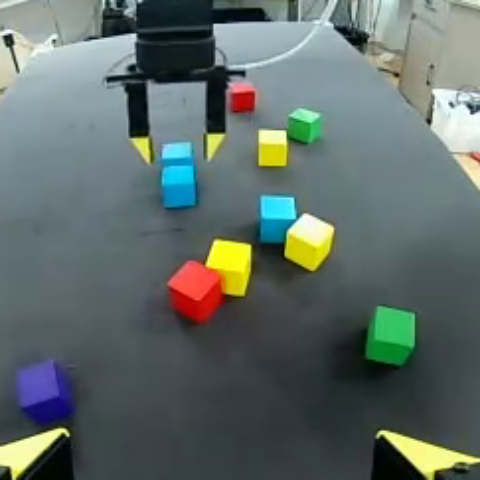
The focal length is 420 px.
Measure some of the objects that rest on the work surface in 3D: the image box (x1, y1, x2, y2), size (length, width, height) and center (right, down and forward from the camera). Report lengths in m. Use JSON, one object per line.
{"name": "purple cube", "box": [18, 360, 73, 425], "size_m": [0.034, 0.034, 0.030], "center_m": [-0.132, 0.105, 0.252]}
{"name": "green cube", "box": [365, 306, 415, 365], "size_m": [0.033, 0.032, 0.029], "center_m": [0.108, 0.070, 0.285]}
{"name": "red cube", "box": [168, 261, 223, 324], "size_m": [0.033, 0.032, 0.029], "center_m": [-0.032, 0.043, 0.313]}
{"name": "yellow cube", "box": [205, 239, 253, 296], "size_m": [0.033, 0.031, 0.029], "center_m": [-0.009, 0.025, 0.332]}
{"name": "yellow cube", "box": [284, 213, 334, 271], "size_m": [0.034, 0.033, 0.030], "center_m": [0.059, 0.006, 0.350]}
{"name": "blue cube", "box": [259, 196, 298, 243], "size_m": [0.029, 0.027, 0.029], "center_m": [0.035, -0.014, 0.370]}

